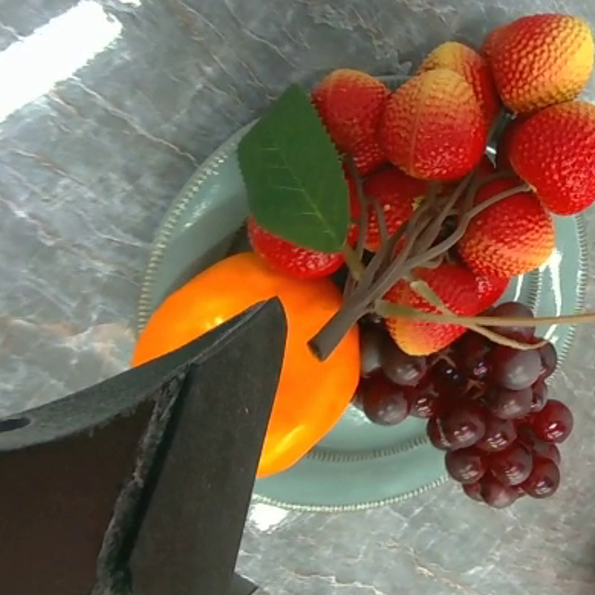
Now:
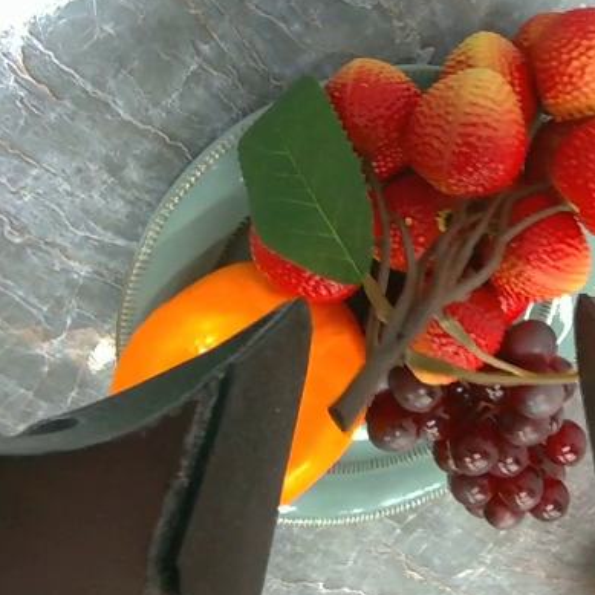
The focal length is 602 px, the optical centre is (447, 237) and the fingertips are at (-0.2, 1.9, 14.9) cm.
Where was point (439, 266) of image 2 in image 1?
[408, 236]
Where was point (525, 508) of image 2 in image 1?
[516, 482]
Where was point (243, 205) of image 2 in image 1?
[243, 200]
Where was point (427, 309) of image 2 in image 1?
[396, 268]
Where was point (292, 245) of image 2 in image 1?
[282, 223]
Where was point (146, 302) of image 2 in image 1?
[161, 292]
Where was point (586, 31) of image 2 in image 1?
[532, 33]
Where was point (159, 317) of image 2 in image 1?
[172, 301]
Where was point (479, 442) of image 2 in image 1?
[466, 416]
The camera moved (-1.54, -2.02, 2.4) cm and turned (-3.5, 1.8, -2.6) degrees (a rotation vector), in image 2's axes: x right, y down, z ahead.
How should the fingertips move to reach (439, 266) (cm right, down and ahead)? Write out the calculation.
Same point in image 1: (408, 236)
Lens distortion: small
Corrected for the turn = (408, 236) rotated by (3.5, -1.8, 2.6) degrees = (390, 197)
Shift in y = 197 - 266 = -69 px
Pixels from centre = 197 - 237 = -40 px
Depth = (focal length · move down - pixels from centre · move ahead) / shift = (602 · (-2.02) - (-40) · 2.4) / (-69) = (-1216.04 - (-96)) / (-69) = -1120.04 / (-69) = 16.2 cm
Right of the camera = (x - centre x) · depth / focal length = (439 - 447) · 16.2 / 602 = -0.2 cm
Down from the camera = (y - centre y) · depth / focal length = (266 - 237) · 16.2 / 602 = 0.8 cm
From the fingertips = (right, down, depth) - fingertips = (-0.2, 0.8, 16.2) - (-0.2, 1.9, 14.9) = (0.0, -1.1, 1.3) cm
Would closing now pinch that exact spot? no
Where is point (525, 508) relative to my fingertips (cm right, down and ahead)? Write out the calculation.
Same point in image 1: (516, 482)
Lens distortion: small
Corrected for the turn = (516, 482) rotated by (3.5, -1.8, 2.6) degrees = (485, 442)
Shift in y = 442 - 508 = -66 px
Pixels from centre = 442 - 237 = 205 px
Depth = (focal length · move down - pixels from centre · move ahead) / shift = (602 · (-2.02) - 205 · 2.4) / (-66) = (-1216.04 - 492) / (-66) = -1708.04 / (-66) = 25.9 cm
Right of the camera = (x - centre x) · depth / focal length = (525 - 447) · 25.9 / 602 = 3.4 cm
Down from the camera = (y - centre y) · depth / focal length = (508 - 237) · 25.9 / 602 = 11.7 cm
From the fingertips = (right, down, depth) - fingertips = (3.4, 11.7, 25.9) - (-0.2, 1.9, 14.9) = (3.6, 9.8, 11.0) cm
Would closing now pinch that exact spot? no
